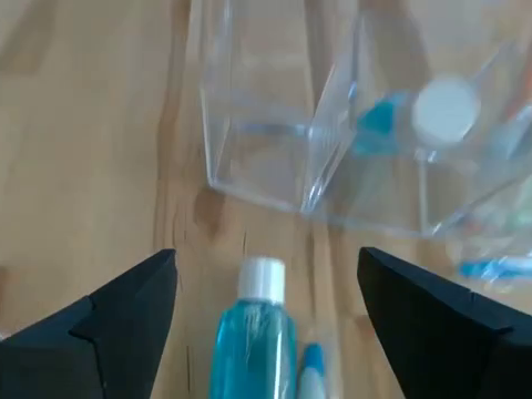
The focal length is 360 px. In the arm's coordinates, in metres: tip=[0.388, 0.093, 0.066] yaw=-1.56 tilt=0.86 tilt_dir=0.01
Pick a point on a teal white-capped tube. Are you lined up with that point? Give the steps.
Teal white-capped tube: at (261, 321)
Going straight down, the gripper lands at: (264, 297)
Error right in the image ~ -0.001 m
Error up in the image ~ -0.011 m
Image right, in the arm's axes = (cos(yaw), sin(yaw)) = (cos(-1.56), sin(-1.56)) = (0.011, -1.000)
Image up, in the arm's axes = (-sin(yaw), cos(yaw)) = (1.000, 0.011)
Move = error right * image right + error up * image up = -0.001 * (0.011, -1.000) + (-0.011) * (1.000, 0.011) = (-0.011, 0.001) m
New position = tip + move = (0.388, 0.093) + (-0.011, 0.001) = (0.377, 0.094) m
Length of the move = sqrt((-0.011)**2 + 0.001**2) = 0.011 m
Lined up (within 0.02 m)? 0.011 < 0.02, so yes
